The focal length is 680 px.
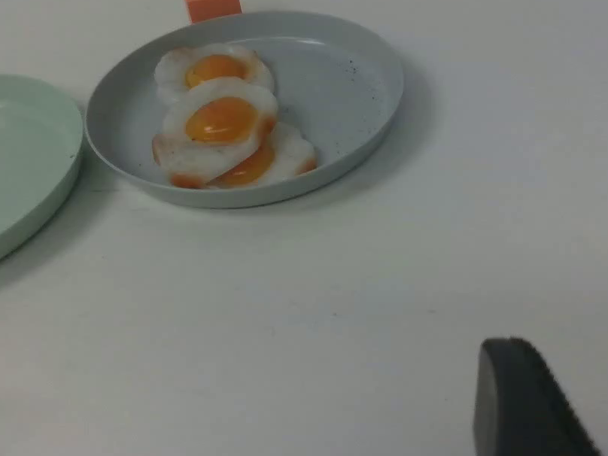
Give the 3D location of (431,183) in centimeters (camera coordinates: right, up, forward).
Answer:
(6.6, 2.3, 35.0)

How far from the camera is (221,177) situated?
0.357 m

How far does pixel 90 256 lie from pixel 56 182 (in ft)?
0.150

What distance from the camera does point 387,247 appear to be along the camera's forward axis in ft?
1.053

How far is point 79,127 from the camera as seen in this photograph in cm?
39.7

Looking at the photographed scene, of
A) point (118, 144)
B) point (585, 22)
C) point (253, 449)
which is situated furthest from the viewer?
point (585, 22)

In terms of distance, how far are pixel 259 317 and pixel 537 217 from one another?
13.9 cm

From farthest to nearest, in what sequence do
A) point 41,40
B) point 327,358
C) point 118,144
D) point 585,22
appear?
point 41,40 > point 585,22 > point 118,144 > point 327,358

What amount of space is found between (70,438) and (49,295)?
0.082 metres

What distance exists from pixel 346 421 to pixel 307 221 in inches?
4.44

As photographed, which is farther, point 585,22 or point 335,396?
point 585,22

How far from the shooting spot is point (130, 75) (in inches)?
17.04

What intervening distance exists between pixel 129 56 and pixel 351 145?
6.44 inches

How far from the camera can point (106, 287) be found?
32.4cm

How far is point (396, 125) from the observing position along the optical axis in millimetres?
389

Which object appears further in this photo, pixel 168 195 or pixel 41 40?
pixel 41 40

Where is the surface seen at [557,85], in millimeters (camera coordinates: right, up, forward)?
(148, 83, 398)

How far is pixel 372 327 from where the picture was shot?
0.945ft

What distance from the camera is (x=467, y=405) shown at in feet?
0.842

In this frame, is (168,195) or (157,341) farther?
(168,195)

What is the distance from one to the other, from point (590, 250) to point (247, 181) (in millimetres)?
167

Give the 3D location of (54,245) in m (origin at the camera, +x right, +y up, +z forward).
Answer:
(-0.127, -0.009, 0.349)

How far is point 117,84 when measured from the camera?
1.392ft
